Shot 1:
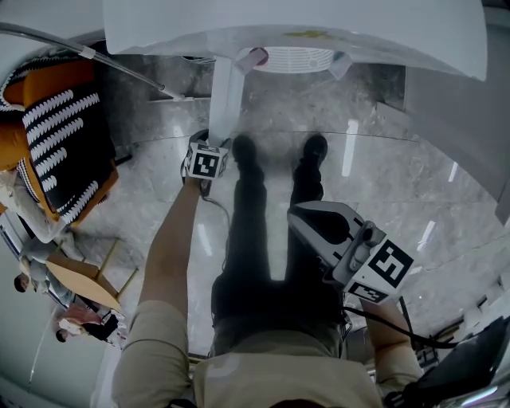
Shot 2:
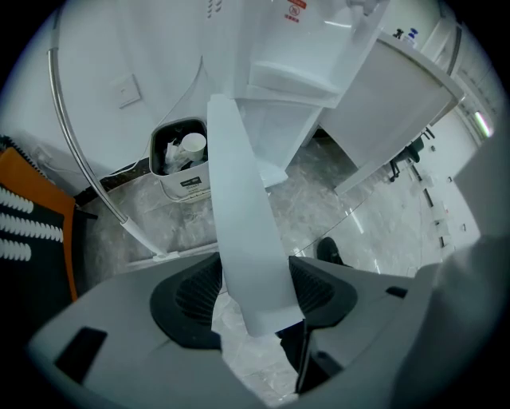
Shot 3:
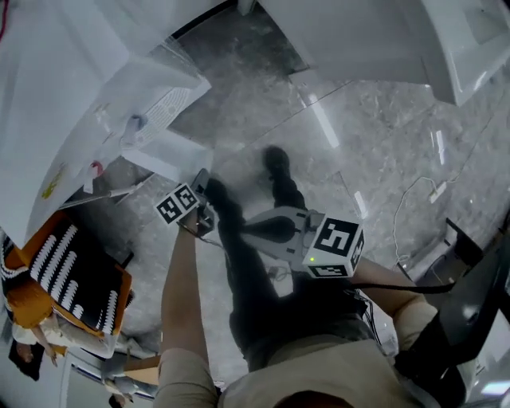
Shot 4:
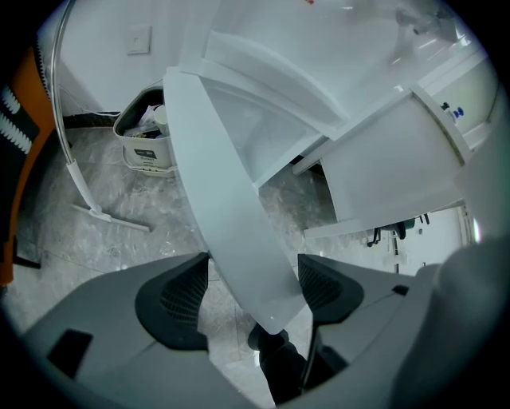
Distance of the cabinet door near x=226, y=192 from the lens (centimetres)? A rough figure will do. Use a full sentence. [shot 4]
The camera sees the cabinet door near x=226, y=192 at a depth of 8 centimetres.
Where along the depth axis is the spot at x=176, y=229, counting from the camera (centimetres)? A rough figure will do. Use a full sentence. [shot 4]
Measured from the camera, the spot at x=176, y=229 is 37 centimetres away.
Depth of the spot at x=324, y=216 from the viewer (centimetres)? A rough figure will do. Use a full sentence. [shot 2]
From the lens, the spot at x=324, y=216 is about 58 centimetres away.
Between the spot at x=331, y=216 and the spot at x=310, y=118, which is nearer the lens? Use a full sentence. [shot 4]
The nearer to the camera, of the spot at x=310, y=118 and the spot at x=331, y=216, is the spot at x=310, y=118.
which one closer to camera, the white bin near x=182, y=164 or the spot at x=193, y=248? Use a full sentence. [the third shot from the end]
When the white bin near x=182, y=164 and the spot at x=193, y=248 are compared by distance to the camera, the closer is the white bin near x=182, y=164.
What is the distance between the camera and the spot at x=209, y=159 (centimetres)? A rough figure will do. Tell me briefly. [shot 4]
The scene depth at the spot at x=209, y=159 is 8 centimetres.
